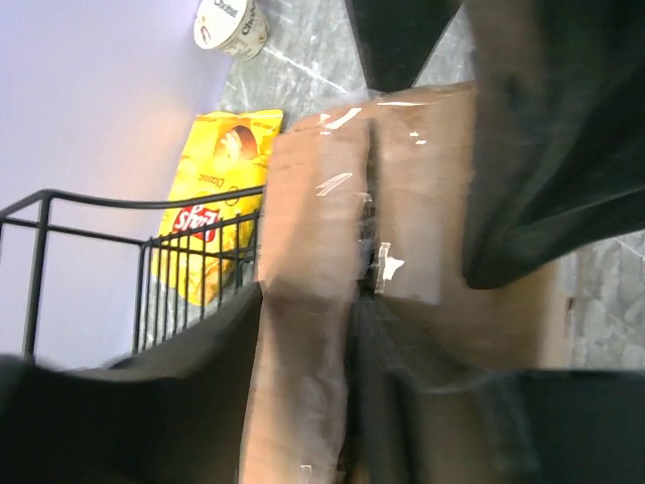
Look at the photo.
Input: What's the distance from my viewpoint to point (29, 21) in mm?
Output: Around 380 mm.
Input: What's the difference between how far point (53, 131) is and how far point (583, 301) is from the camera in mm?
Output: Close to 149 mm.
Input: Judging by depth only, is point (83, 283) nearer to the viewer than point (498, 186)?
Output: nope
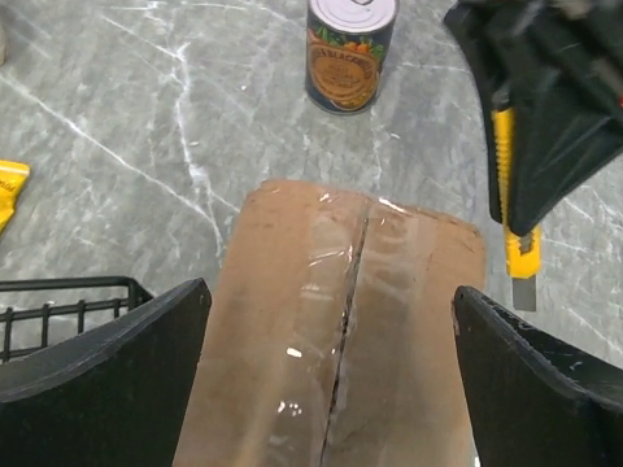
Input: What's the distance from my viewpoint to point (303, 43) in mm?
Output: Around 522 mm.
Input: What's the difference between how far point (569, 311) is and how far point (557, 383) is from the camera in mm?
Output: Close to 342 mm.
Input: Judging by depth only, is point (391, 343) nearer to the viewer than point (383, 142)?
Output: yep
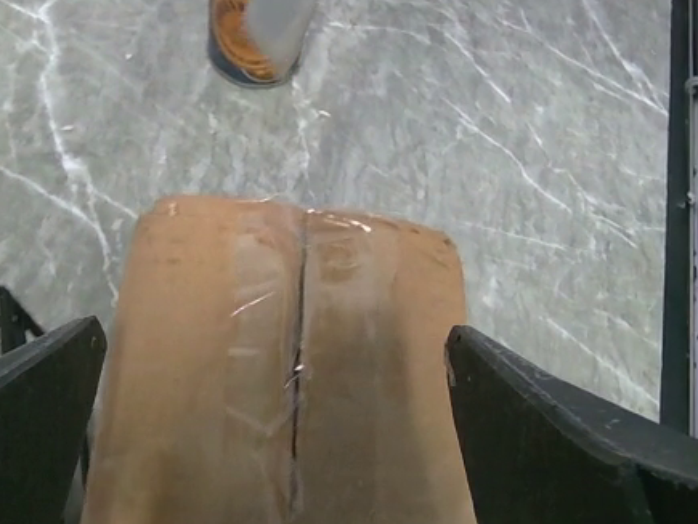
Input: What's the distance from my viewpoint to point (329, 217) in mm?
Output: Around 187 mm.
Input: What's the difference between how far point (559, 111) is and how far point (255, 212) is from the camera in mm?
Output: Close to 348 mm.
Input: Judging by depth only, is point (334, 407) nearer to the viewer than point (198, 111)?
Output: yep
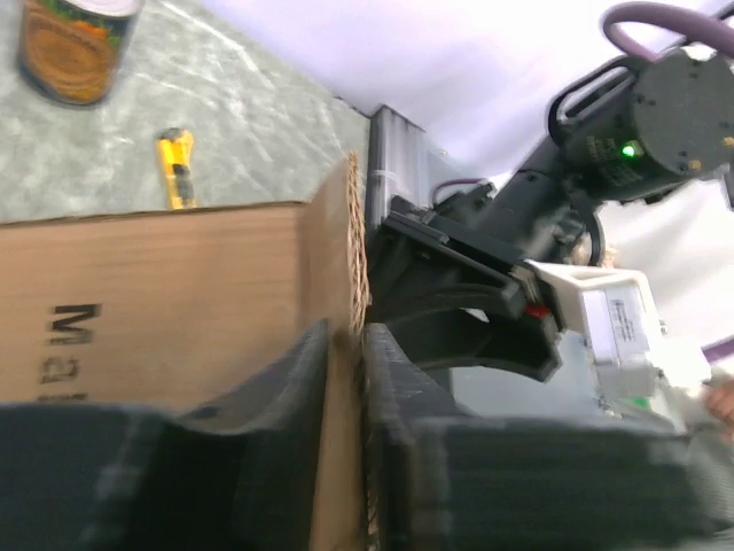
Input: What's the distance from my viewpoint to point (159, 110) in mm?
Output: Around 457 mm.
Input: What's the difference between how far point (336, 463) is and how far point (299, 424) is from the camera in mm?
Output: Close to 35 mm.
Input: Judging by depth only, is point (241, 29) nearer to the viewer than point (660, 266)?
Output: yep
